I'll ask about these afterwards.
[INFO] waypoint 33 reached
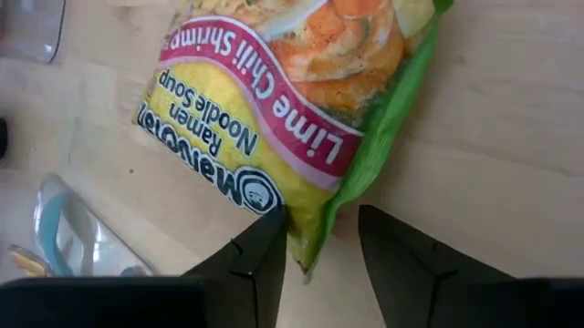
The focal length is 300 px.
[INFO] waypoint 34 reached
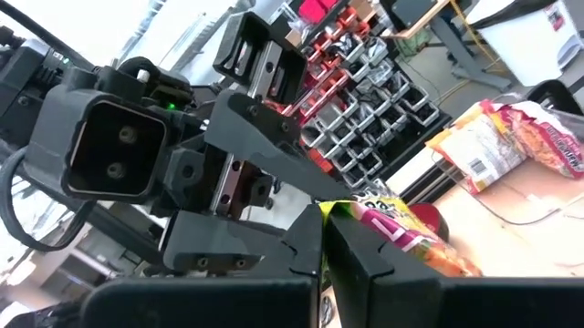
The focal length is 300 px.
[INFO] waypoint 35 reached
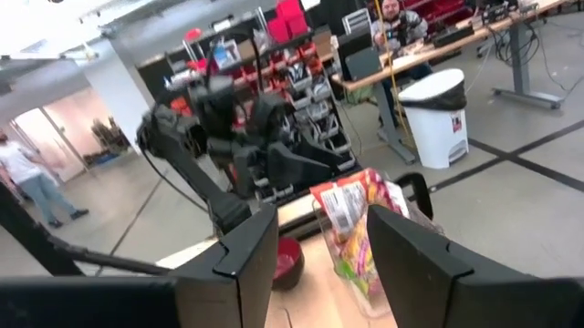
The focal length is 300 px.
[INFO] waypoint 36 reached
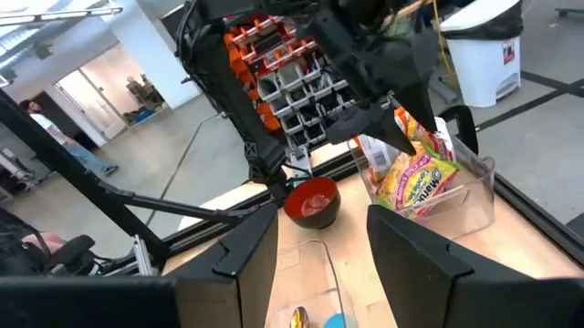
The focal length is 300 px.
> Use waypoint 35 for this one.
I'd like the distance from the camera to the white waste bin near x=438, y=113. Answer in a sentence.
The range from the camera to the white waste bin near x=438, y=113 is 191.5 cm.
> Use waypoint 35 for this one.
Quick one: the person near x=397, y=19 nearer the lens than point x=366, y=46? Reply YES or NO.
NO
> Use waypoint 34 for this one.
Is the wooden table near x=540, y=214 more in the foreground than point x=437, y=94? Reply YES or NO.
YES
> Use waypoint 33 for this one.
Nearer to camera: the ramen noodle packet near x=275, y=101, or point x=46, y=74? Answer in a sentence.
Of the two, the ramen noodle packet near x=275, y=101 and point x=46, y=74, the one nearest the camera is the ramen noodle packet near x=275, y=101.
